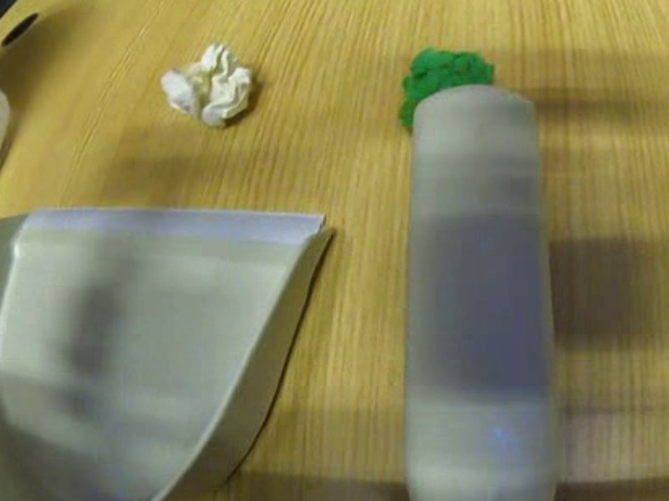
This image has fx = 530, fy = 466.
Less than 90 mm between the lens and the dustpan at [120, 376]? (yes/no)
No.
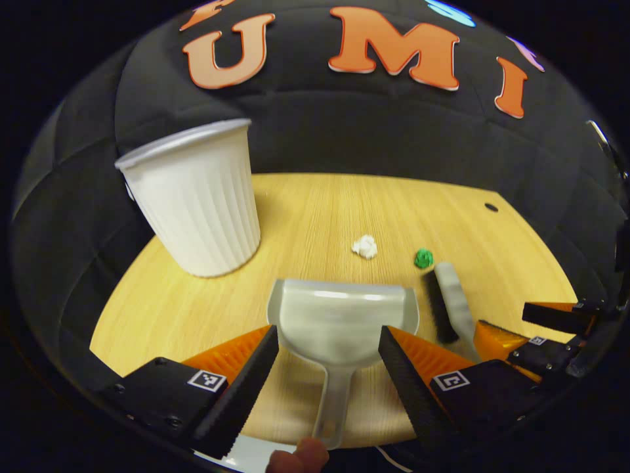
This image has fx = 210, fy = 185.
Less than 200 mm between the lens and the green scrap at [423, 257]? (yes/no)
No.
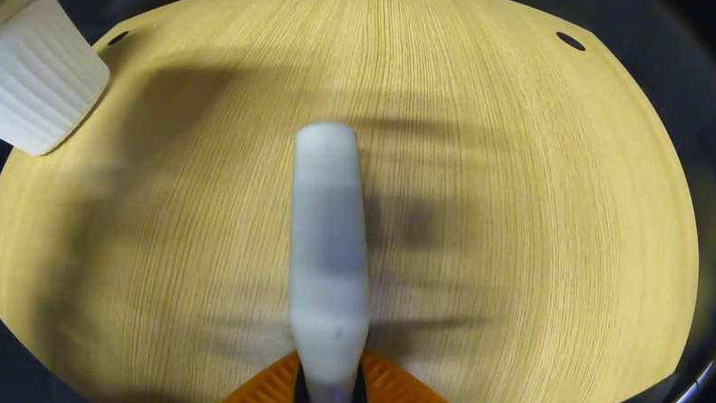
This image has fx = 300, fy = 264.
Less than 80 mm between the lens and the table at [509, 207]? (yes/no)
No.
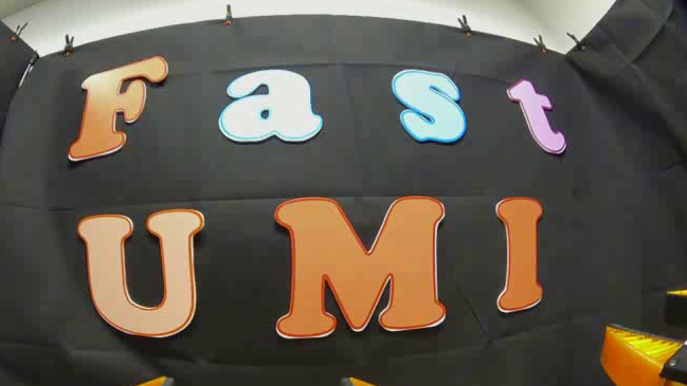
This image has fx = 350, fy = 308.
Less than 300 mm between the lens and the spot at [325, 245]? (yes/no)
No.
